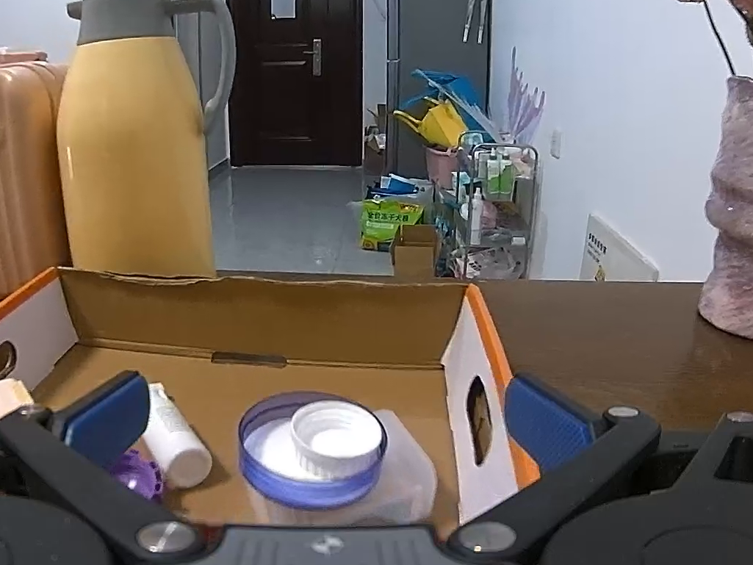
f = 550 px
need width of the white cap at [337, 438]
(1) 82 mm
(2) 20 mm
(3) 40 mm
3
